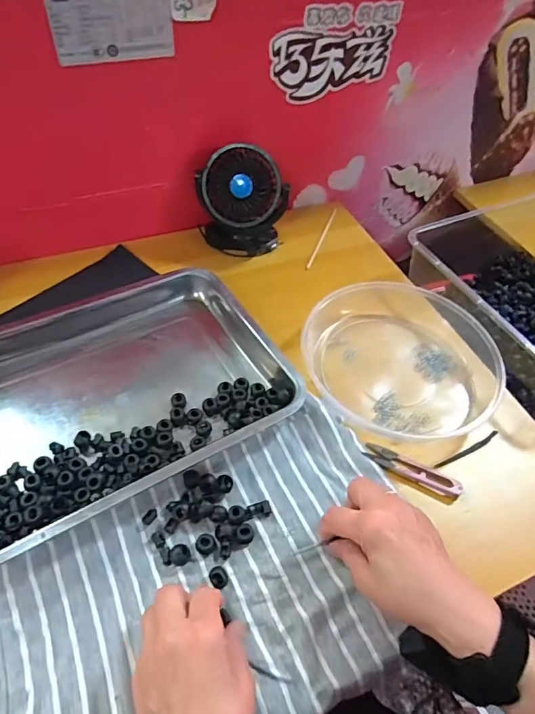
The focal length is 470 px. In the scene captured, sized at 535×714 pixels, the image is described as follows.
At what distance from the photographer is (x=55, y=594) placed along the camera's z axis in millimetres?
394

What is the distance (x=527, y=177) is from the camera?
972 millimetres

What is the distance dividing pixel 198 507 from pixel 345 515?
5.35 inches

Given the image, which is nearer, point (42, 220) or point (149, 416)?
point (149, 416)

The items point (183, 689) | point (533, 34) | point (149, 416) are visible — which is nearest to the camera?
point (183, 689)

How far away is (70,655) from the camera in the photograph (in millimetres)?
368

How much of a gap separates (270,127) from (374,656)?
630 millimetres

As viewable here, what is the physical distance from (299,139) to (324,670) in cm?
64.4

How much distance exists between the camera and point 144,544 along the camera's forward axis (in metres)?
0.423

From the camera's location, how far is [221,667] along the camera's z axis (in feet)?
1.011

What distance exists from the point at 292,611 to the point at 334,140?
0.632 m

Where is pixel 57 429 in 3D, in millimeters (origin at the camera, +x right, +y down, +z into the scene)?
(-215, 74, 482)

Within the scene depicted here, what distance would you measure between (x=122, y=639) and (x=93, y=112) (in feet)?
1.892

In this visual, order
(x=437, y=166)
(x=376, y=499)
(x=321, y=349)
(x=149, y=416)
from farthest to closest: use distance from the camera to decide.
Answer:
(x=437, y=166)
(x=321, y=349)
(x=149, y=416)
(x=376, y=499)

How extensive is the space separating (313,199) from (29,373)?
50.4 cm

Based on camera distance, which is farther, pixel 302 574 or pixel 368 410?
pixel 368 410

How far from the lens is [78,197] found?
636 millimetres

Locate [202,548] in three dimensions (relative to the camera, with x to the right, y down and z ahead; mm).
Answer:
(-58, 170, 416)

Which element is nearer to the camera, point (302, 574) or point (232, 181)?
point (302, 574)

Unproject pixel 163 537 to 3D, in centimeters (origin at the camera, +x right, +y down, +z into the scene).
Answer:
(-9.4, 16.4, 42.5)

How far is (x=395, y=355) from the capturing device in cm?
58.1

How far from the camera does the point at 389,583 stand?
350mm

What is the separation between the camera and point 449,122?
2.543 feet
